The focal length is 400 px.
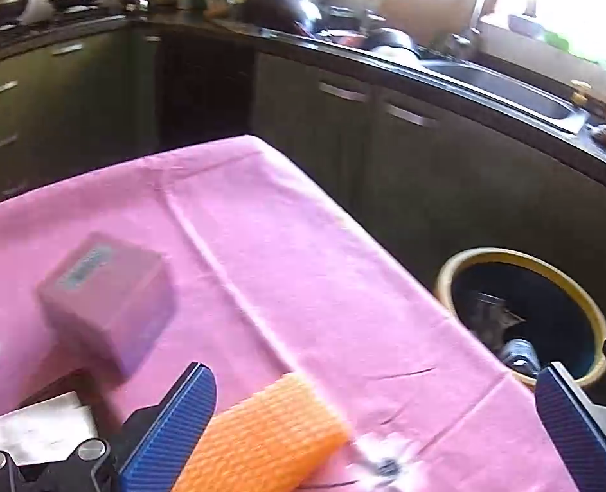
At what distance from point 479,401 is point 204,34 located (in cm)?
124.2

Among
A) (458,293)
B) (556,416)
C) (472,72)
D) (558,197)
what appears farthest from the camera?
(472,72)

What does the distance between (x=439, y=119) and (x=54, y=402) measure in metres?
0.738

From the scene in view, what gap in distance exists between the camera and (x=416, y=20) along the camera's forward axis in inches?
42.79

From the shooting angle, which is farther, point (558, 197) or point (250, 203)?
point (558, 197)

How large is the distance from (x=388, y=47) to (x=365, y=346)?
0.878 meters

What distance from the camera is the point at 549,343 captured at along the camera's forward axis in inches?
17.82

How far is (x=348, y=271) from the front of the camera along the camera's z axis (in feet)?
1.152

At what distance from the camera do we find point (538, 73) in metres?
0.952

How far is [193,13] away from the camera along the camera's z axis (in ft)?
4.672

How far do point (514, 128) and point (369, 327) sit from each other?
513 millimetres

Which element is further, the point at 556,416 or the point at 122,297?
the point at 122,297

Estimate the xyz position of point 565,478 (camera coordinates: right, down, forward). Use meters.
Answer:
(0.172, 0.161, 0.191)

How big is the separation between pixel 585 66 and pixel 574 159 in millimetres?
603

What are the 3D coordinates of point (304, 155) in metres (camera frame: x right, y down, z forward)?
(-0.001, -0.233, 1.004)

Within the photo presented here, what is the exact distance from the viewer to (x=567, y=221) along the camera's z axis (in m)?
0.592

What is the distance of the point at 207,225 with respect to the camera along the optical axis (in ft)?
1.273

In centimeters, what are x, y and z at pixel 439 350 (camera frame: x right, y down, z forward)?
(10.4, 8.1, 28.5)

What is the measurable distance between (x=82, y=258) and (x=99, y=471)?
0.225m

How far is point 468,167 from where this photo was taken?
0.700m

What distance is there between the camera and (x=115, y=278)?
0.243 m

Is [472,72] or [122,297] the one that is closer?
[122,297]

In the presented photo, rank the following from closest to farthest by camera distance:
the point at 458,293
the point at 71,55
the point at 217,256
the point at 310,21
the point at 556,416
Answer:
the point at 556,416
the point at 217,256
the point at 458,293
the point at 310,21
the point at 71,55
